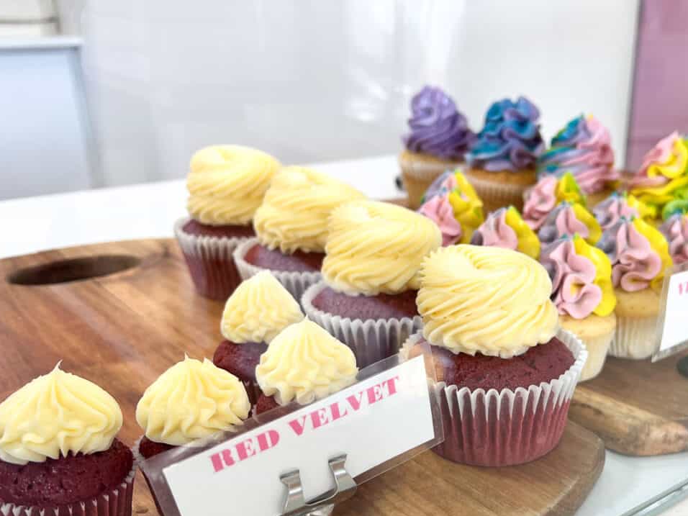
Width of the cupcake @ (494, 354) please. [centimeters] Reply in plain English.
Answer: The width of the cupcake @ (494, 354) is 6.8 centimeters.
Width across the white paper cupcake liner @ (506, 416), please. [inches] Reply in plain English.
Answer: In reality, the white paper cupcake liner @ (506, 416) is 2.6 inches wide.
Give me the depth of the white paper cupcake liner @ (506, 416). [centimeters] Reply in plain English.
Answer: The estimated depth of the white paper cupcake liner @ (506, 416) from the camera is 46.7 centimeters.
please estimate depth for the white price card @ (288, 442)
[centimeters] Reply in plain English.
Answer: In camera coordinates, the white price card @ (288, 442) has a depth of 39.0 centimeters.
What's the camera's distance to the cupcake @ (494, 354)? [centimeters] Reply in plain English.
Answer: The distance from the camera to the cupcake @ (494, 354) is 47.0 centimeters.
